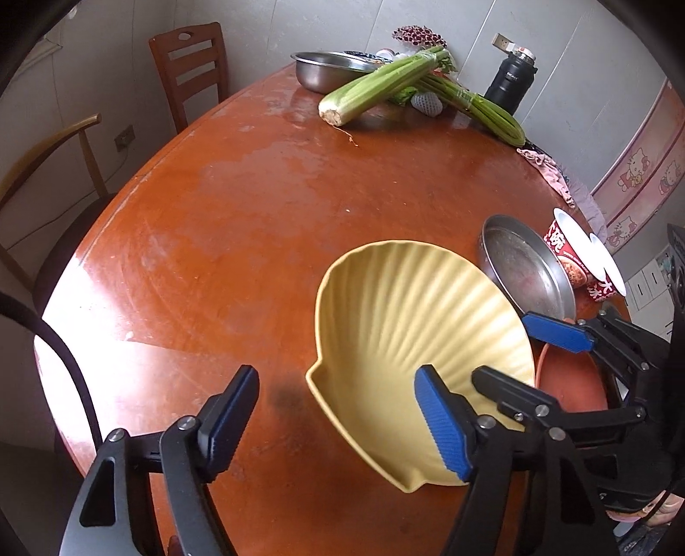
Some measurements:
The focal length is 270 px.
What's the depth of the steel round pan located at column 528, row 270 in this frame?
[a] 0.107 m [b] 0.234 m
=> b
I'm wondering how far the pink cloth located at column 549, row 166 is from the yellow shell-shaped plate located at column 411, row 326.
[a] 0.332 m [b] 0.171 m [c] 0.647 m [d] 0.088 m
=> c
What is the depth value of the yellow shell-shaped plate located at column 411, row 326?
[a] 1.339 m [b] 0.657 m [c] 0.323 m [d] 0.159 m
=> d
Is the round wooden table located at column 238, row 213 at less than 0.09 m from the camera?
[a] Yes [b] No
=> b
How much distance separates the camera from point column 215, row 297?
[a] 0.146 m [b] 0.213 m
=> a
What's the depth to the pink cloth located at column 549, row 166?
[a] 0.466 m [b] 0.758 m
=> a
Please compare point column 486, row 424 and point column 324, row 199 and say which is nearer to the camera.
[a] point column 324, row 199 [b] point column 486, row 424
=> b
